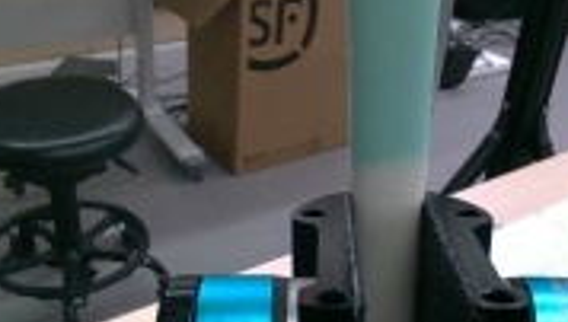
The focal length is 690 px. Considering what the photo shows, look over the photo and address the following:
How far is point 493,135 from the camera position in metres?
1.646

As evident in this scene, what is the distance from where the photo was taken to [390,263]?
9.2cm

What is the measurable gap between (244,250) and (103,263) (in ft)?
1.048

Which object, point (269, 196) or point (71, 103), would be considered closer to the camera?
point (71, 103)

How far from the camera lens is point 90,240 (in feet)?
4.664

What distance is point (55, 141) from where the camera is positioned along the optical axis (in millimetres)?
1156

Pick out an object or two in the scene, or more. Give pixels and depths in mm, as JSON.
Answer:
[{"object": "utensil", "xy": [394, 30], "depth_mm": 88}]

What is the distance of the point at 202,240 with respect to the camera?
163.7 cm

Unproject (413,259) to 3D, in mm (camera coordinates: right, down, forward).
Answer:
(18, 14, 93)

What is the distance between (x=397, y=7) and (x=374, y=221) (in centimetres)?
2.8

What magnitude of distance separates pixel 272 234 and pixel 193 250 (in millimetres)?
205

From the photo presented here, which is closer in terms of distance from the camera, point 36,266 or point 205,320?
point 205,320

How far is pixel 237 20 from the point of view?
5.661 feet

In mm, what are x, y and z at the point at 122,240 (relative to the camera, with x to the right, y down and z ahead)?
(-348, 176, 1512)

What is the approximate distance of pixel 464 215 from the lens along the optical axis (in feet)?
0.307

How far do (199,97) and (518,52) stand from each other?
85.8 cm

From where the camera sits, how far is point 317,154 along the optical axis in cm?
207.1

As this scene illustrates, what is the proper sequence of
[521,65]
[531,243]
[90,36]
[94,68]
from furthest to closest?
[94,68] → [90,36] → [521,65] → [531,243]
